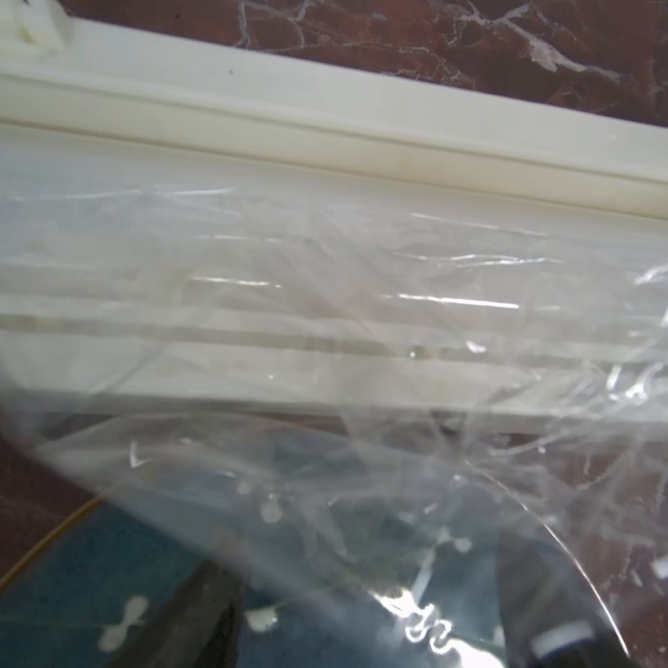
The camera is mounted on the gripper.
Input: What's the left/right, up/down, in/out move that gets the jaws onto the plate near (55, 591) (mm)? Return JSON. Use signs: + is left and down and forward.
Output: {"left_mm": 88, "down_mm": 19, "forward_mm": 2}
